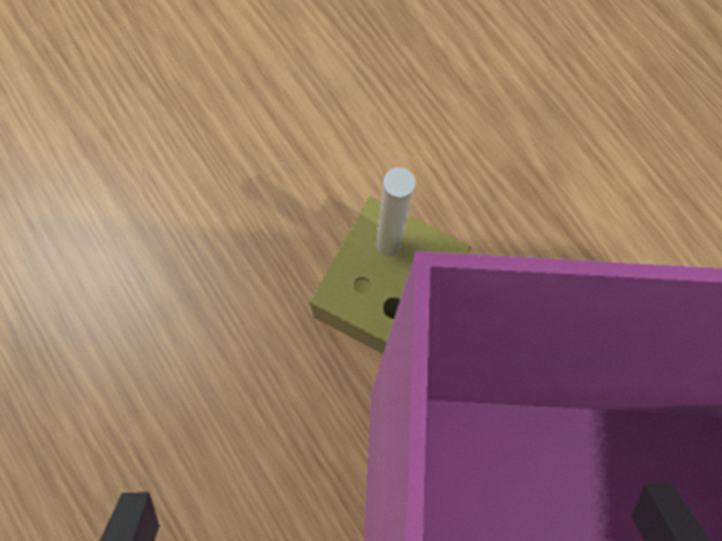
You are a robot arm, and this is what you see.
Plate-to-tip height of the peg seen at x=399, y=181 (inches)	2.5 in
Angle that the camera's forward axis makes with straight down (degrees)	18°
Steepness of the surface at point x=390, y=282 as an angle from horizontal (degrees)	0°
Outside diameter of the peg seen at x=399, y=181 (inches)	0.5 in
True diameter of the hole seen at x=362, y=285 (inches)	0.3 in
